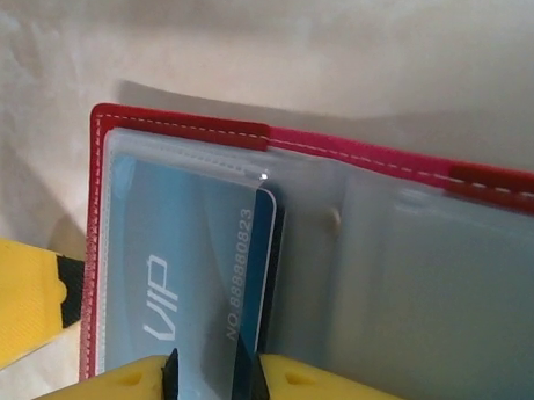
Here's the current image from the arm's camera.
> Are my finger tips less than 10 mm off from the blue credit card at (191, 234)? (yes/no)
no
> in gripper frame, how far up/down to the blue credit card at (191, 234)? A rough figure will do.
up by 2 cm
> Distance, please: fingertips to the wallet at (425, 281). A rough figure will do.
5 cm
